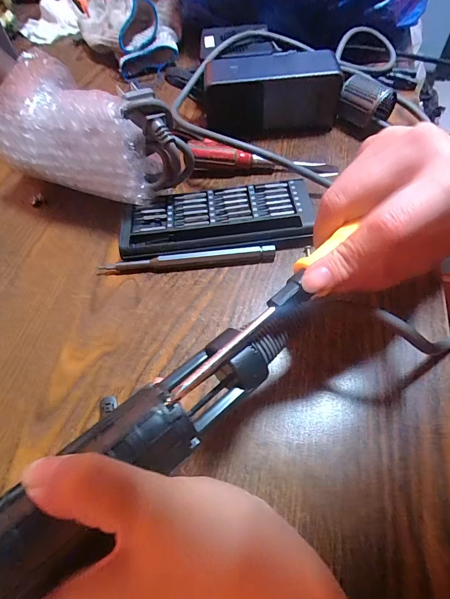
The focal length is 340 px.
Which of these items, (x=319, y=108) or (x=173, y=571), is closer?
(x=173, y=571)

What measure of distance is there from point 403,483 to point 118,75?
521 millimetres

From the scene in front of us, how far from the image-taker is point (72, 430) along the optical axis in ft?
0.663

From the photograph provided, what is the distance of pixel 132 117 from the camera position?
24.7 cm

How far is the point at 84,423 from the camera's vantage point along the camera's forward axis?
20.4cm

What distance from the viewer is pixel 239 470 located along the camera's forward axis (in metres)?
0.185

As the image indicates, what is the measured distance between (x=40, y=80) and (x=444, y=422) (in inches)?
14.85

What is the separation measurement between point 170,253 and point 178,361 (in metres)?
0.088

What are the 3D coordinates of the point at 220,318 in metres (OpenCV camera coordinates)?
(-0.003, 0.014, 0.239)

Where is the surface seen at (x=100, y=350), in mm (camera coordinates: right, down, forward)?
(-85, 35, 229)

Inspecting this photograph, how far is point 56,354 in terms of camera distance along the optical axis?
0.230 m

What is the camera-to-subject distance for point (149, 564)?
10.2 cm

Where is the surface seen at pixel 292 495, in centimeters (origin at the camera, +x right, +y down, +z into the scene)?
(3.6, 10.4, 17.7)

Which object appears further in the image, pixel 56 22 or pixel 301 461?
pixel 56 22

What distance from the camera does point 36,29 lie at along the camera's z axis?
52.9 centimetres

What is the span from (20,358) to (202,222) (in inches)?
6.48

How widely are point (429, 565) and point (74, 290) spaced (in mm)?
270

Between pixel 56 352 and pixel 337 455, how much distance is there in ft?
0.624

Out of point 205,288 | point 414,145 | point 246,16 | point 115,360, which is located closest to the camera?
point 414,145

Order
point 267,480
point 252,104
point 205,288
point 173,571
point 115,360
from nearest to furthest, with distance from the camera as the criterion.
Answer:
point 173,571 < point 267,480 < point 115,360 < point 205,288 < point 252,104

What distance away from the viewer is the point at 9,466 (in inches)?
7.58

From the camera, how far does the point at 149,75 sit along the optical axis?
42.8 cm

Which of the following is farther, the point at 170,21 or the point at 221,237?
the point at 170,21
